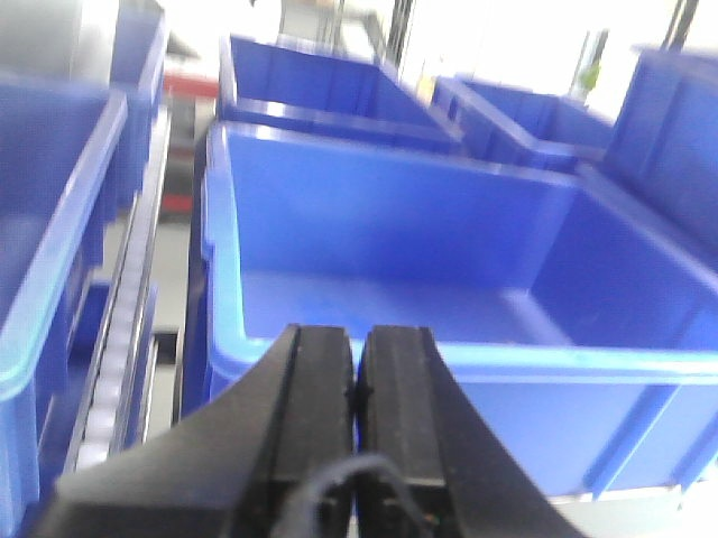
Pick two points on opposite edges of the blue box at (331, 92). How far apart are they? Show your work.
Physical span ≈ 34.1 cm
Edges: (220, 75), (432, 109)
Span in pixels = √((432 - 220)² + (109 - 75)²) = 215 px
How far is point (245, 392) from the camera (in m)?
0.09
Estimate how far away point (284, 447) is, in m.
0.08
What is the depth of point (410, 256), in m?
0.69
